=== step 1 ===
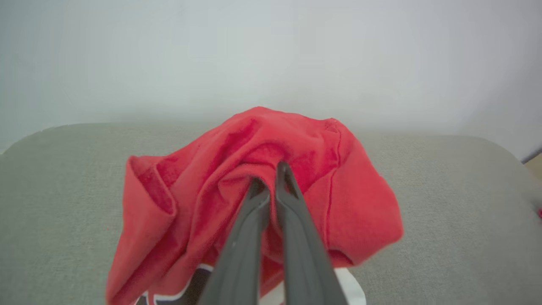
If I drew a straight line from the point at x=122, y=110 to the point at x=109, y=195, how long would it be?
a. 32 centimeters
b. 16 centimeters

a. 32 centimeters

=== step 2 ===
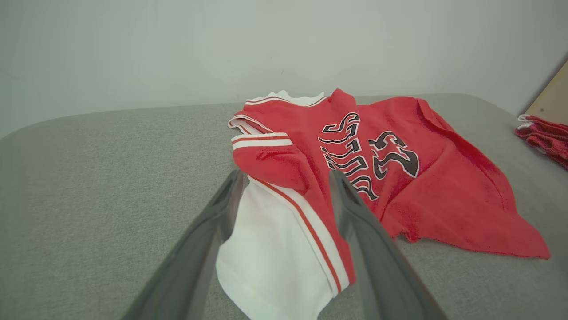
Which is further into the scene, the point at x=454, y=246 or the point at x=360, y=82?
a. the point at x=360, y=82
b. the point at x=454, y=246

a. the point at x=360, y=82

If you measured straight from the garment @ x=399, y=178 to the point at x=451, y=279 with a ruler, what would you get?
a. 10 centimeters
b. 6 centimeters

a. 10 centimeters

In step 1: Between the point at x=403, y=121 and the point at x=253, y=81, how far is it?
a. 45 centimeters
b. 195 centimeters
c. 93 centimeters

a. 45 centimeters

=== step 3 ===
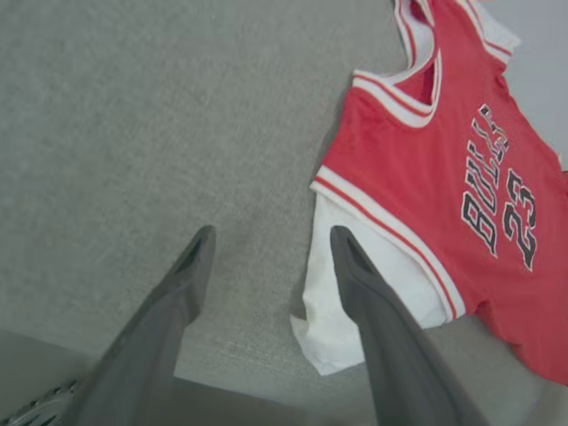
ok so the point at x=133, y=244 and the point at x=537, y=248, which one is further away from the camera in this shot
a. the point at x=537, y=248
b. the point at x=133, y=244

a. the point at x=537, y=248

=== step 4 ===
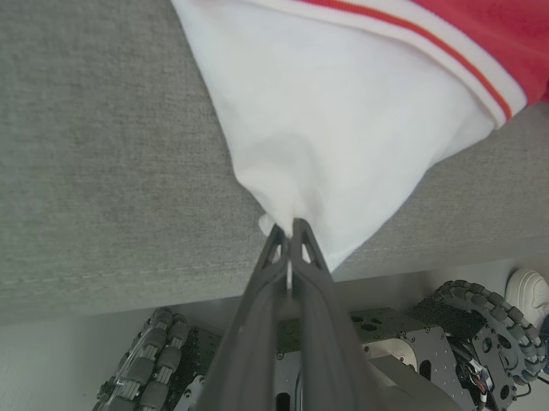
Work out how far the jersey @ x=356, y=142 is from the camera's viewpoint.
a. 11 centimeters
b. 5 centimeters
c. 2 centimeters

a. 11 centimeters

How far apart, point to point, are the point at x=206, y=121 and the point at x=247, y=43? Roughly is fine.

3 centimeters.

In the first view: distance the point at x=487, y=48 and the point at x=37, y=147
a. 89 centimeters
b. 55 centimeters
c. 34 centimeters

a. 89 centimeters

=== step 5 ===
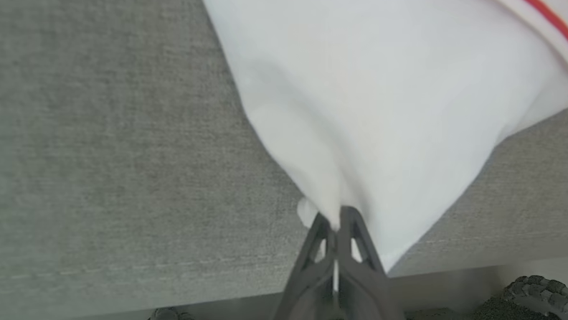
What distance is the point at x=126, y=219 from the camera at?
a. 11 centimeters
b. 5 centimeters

a. 11 centimeters

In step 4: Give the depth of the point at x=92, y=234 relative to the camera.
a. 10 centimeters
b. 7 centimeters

a. 10 centimeters

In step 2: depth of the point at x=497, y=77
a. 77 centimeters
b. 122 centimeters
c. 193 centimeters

a. 77 centimeters

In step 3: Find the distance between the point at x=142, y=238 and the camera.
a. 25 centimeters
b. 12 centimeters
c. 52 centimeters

b. 12 centimeters

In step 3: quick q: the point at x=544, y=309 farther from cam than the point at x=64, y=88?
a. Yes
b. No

a. Yes

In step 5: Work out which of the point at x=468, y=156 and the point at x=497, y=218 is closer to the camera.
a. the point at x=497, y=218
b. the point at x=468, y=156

b. the point at x=468, y=156

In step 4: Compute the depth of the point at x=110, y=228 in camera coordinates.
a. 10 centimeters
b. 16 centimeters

a. 10 centimeters

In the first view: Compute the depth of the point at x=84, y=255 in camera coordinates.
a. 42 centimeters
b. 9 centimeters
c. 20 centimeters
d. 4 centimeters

c. 20 centimeters

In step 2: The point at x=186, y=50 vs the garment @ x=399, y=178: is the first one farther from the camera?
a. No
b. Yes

b. Yes

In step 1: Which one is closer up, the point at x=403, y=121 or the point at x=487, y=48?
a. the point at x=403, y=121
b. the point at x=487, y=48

b. the point at x=487, y=48

